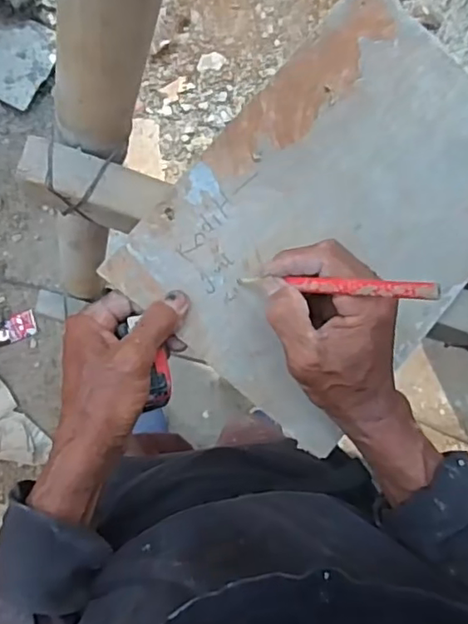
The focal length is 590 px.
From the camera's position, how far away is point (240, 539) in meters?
0.39

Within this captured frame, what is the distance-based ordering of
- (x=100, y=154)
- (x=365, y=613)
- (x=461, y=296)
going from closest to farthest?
(x=365, y=613) < (x=100, y=154) < (x=461, y=296)

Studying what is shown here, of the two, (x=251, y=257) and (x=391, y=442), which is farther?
(x=251, y=257)

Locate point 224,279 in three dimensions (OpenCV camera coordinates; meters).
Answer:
(-0.009, -0.026, 0.470)

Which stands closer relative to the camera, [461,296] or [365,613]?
[365,613]

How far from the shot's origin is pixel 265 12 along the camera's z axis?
1.57m

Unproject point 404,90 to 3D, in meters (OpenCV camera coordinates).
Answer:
(0.139, -0.184, 0.497)

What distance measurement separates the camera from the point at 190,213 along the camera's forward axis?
1.528 ft

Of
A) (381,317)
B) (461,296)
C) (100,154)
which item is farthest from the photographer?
(461,296)

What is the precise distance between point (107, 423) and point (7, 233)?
113.8cm

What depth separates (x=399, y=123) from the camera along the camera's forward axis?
1.624 ft

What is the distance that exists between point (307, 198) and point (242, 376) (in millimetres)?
155

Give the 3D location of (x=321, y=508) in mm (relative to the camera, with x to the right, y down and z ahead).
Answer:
(62, 143, 434)

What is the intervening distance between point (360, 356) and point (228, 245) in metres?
0.14

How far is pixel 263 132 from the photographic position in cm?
47.7

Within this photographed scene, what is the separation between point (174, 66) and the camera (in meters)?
1.56

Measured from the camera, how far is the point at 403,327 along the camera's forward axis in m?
0.50

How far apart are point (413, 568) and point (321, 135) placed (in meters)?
0.33

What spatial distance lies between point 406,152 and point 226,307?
0.20 metres

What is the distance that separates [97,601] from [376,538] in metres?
0.20

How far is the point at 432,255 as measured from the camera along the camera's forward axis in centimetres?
50.5

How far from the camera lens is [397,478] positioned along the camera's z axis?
427 millimetres
